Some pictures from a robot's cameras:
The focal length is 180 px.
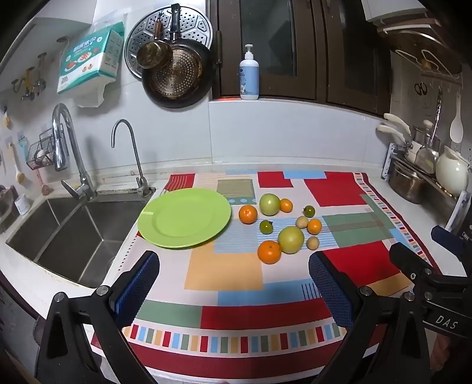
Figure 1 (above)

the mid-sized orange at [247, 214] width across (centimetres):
4.1
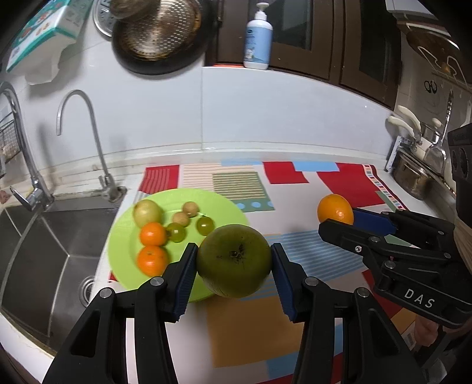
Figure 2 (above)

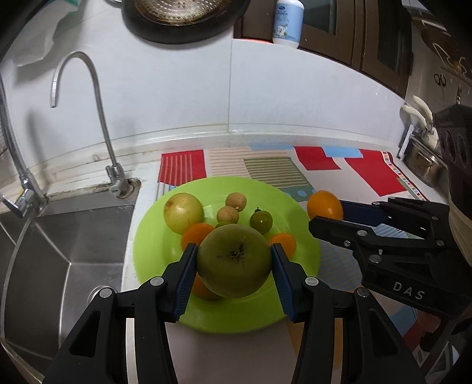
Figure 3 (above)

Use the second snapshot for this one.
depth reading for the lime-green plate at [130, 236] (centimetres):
25.1
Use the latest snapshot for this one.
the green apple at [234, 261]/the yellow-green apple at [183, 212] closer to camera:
green apple
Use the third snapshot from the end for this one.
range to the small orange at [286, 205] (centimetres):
42.2
